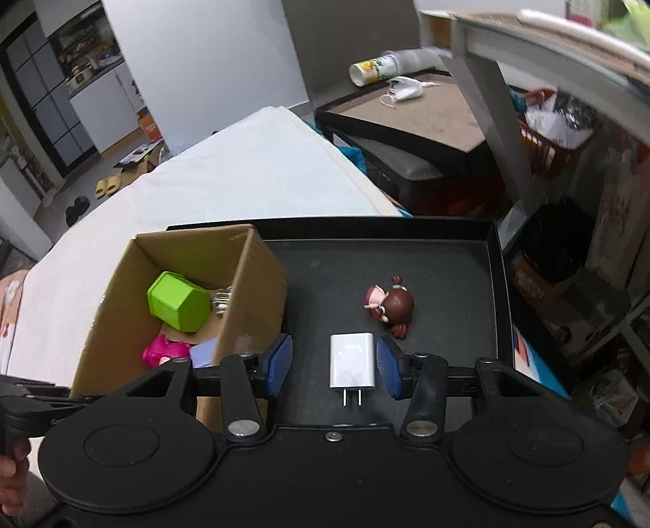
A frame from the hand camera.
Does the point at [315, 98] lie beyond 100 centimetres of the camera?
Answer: No
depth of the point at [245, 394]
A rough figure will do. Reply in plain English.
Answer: Depth: 7 centimetres.
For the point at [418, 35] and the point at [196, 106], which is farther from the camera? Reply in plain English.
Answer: The point at [196, 106], I'd say.
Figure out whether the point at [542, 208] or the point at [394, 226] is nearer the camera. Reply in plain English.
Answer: Pretty sure it's the point at [394, 226].
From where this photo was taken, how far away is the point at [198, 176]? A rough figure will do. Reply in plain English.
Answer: It's roughly 49 centimetres from the lens.
